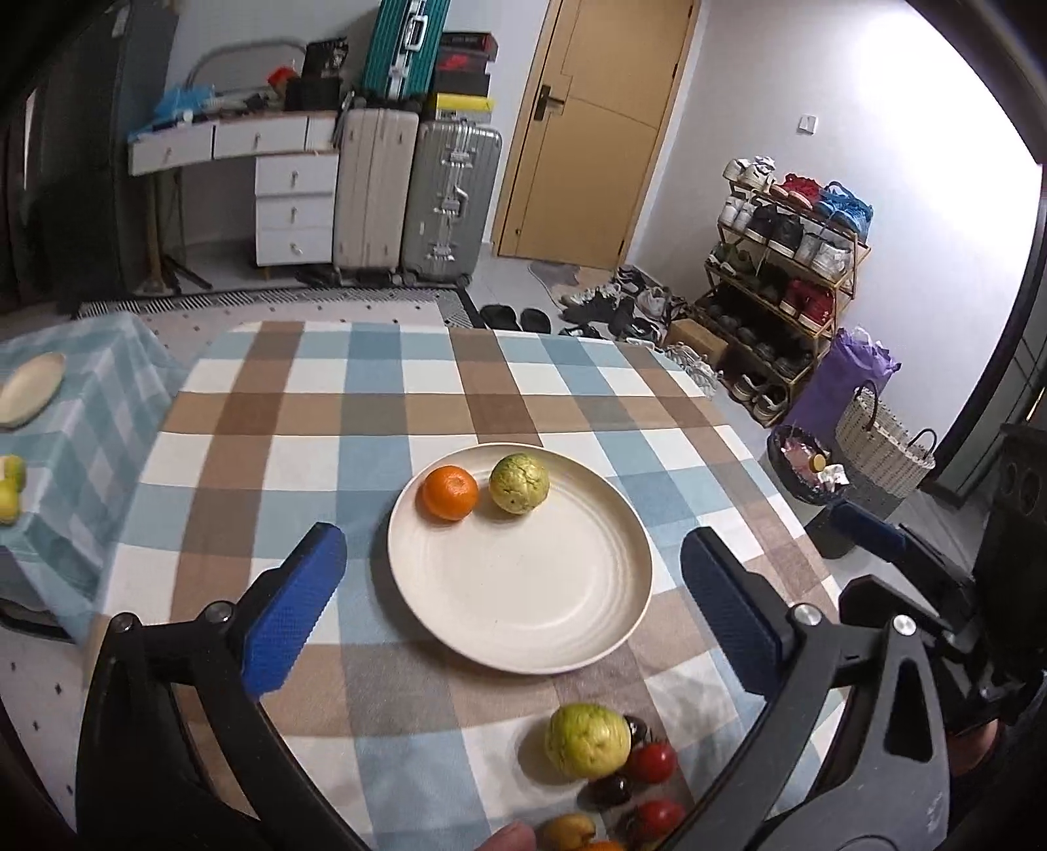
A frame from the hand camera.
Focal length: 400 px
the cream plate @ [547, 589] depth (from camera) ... 27 centimetres
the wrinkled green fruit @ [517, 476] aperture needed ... 5 centimetres
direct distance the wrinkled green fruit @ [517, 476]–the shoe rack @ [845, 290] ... 167 centimetres
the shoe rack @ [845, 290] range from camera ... 116 centimetres
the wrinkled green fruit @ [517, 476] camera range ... 30 centimetres
